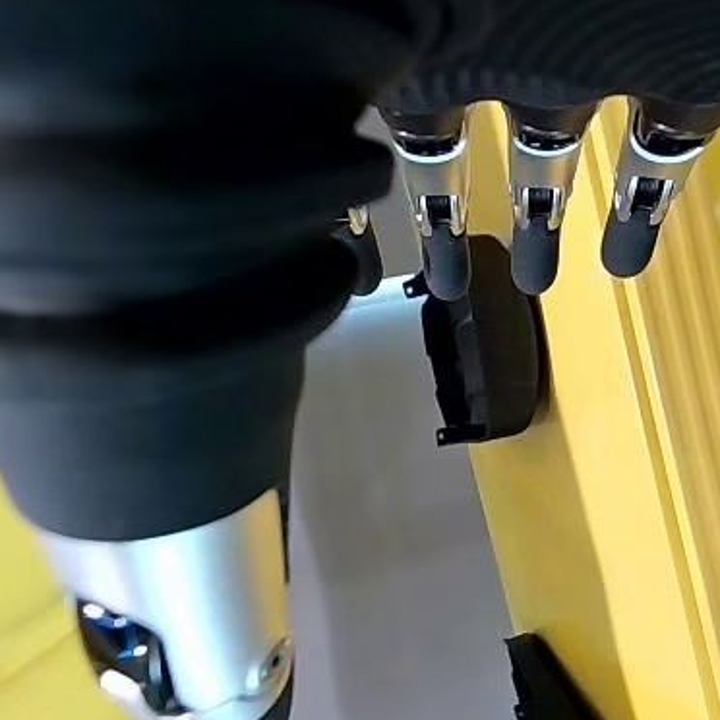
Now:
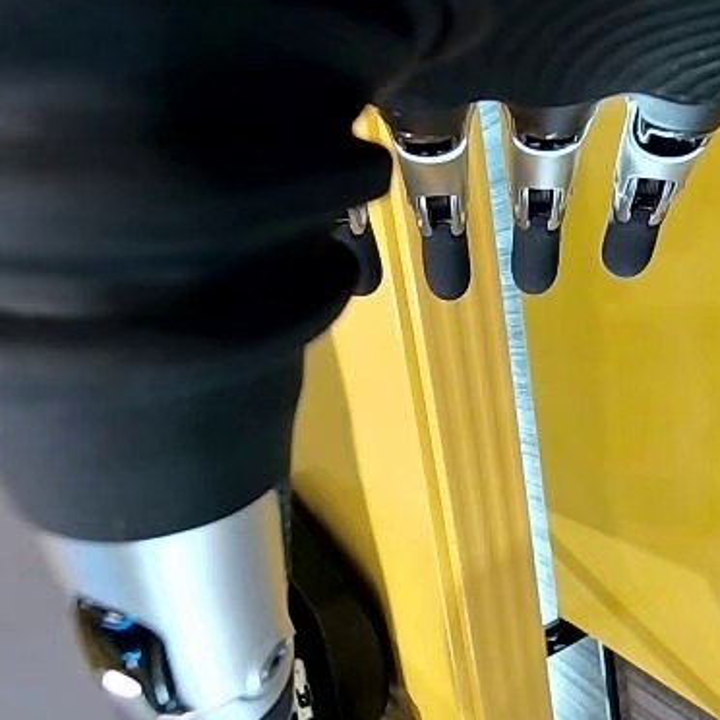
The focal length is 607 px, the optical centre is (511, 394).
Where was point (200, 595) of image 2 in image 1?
on the gripper
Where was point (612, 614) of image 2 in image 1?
out of view
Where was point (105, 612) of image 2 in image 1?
on the gripper
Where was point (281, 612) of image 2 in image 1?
on the gripper
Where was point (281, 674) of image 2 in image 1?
on the gripper
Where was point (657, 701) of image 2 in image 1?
out of view
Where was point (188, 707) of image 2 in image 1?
on the gripper
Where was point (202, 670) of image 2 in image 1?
on the gripper
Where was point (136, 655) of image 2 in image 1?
on the gripper
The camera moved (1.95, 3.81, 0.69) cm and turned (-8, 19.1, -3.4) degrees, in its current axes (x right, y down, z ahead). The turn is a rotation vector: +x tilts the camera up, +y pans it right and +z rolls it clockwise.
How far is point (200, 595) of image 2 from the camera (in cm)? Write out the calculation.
Same point in image 1: it moves with the camera, so can't triangulate
Depth by eye ≈ 6.8 cm
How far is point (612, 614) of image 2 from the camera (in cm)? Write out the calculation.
Same point in image 1: out of view, so can't triangulate
Depth by eye ≈ 77.1 cm
